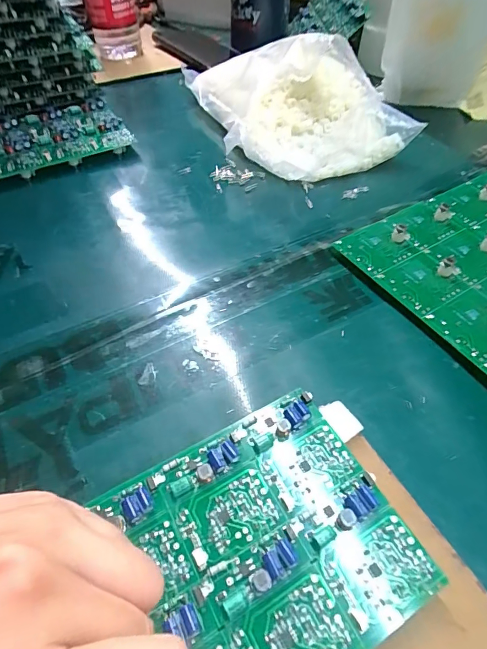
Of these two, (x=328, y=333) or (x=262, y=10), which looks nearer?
(x=328, y=333)

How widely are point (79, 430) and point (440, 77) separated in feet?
1.651

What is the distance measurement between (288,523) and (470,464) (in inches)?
4.22

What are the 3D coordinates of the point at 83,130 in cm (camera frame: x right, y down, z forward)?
(-16.4, -19.9, 39.7)

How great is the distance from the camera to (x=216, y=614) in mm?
157

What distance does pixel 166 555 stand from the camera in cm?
16.8

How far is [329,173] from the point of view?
0.370 metres

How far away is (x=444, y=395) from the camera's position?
0.231 meters

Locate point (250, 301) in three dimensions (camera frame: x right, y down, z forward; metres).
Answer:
(0.005, -0.017, 0.277)

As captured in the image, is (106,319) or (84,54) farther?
(84,54)

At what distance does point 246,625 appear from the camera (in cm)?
15.5

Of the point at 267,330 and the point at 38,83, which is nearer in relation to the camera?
the point at 267,330

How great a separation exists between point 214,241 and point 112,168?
0.473ft

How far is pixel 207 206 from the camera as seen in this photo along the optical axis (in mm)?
347

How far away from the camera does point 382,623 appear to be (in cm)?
15.5

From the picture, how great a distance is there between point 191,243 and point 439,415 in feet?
0.710

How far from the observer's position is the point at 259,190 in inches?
14.46

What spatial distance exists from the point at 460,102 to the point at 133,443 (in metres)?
0.525

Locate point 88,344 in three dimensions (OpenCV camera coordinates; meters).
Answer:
(-0.101, 0.013, 0.252)

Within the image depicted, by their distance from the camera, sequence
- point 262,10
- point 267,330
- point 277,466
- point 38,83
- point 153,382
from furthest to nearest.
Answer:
1. point 262,10
2. point 38,83
3. point 267,330
4. point 153,382
5. point 277,466

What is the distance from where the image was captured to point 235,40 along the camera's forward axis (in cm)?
57.4

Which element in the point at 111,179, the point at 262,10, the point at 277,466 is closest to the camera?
the point at 277,466

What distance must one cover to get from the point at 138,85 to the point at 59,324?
428 mm
